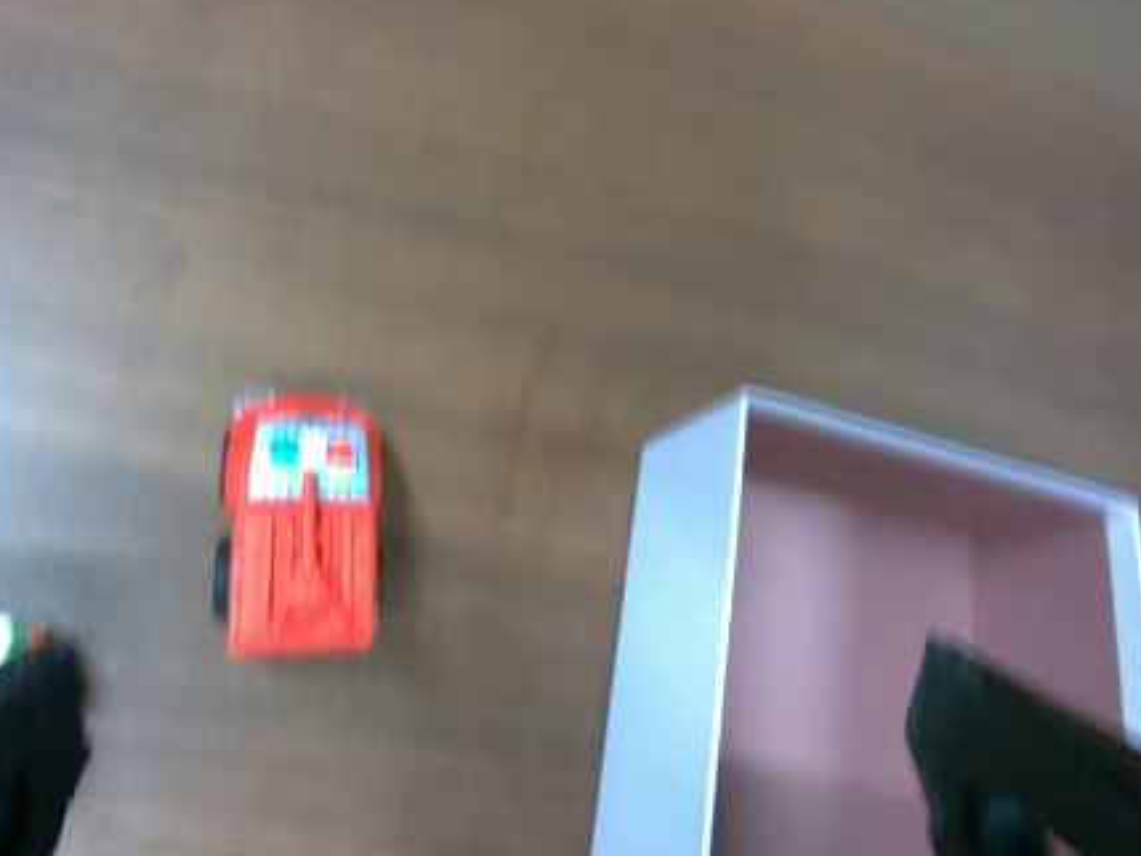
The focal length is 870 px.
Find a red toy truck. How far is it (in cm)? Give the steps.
Position in the image: (301, 466)
Endpoints: (232, 524), (376, 529)
Apparent size = √((376 - 232)² + (529 - 524)²) = 144 px
Real size ≈ 4.8 cm
Distance = focal length × real size / apparent size = 870 × 4.8 / 144 = 29.0 cm
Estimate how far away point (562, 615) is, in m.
0.374
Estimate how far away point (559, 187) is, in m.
0.442
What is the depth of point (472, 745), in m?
0.348
